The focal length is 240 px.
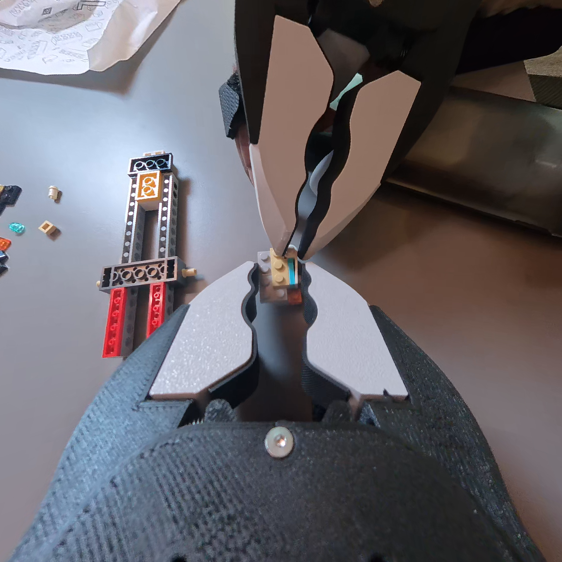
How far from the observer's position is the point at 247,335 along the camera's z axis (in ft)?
0.265

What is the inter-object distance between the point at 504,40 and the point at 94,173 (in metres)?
0.357

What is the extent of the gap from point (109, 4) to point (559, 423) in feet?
1.792

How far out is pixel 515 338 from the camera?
5.22 inches

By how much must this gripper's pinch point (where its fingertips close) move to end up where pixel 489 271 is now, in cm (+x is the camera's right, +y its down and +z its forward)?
(13.0, 0.3, 0.2)

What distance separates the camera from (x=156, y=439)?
0.054 meters

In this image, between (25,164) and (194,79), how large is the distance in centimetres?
16.8

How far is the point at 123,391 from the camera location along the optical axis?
0.207 ft

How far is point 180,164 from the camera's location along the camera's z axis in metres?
0.193

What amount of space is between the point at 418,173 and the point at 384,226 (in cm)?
4.3

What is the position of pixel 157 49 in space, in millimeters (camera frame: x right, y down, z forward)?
(-130, -244, 248)

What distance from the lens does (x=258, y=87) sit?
0.091 meters

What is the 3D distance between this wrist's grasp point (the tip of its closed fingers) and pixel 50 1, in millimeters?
413

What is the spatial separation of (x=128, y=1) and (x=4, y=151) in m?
0.194

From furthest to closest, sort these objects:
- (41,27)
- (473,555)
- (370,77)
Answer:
(41,27), (370,77), (473,555)

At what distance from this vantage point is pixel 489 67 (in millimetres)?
205

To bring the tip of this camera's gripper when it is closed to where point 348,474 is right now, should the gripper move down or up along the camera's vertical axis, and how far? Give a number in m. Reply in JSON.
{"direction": "down", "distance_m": 0.046}

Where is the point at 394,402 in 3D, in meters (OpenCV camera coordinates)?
(0.030, 0.032, 0.062)

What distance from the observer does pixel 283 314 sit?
14.6 centimetres

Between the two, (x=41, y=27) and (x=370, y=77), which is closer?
(x=370, y=77)

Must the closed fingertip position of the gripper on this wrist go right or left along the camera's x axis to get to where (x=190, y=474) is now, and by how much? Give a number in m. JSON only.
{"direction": "left", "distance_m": 0.017}

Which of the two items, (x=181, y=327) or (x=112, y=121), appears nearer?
(x=181, y=327)

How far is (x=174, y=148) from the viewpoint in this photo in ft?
0.653

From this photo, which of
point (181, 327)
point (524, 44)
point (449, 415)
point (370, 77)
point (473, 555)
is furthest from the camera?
point (524, 44)

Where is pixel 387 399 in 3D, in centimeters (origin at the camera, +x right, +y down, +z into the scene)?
(2.8, 3.2, 6.3)

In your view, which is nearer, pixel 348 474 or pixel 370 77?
pixel 348 474

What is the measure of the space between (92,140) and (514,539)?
1.036 ft
